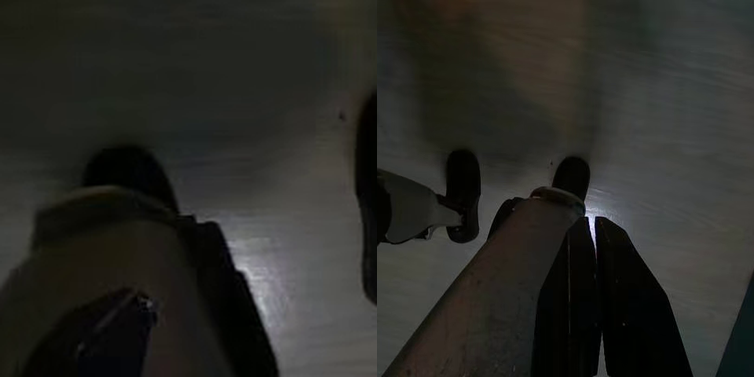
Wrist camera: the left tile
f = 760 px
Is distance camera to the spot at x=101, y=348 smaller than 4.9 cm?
nope
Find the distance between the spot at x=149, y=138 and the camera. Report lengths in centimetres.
60.1 cm
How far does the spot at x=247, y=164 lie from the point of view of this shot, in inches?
24.0 in
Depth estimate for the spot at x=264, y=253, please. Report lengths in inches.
24.6 in
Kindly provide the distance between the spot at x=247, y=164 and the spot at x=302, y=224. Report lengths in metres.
0.067 m
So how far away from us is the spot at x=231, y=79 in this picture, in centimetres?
59.8 cm
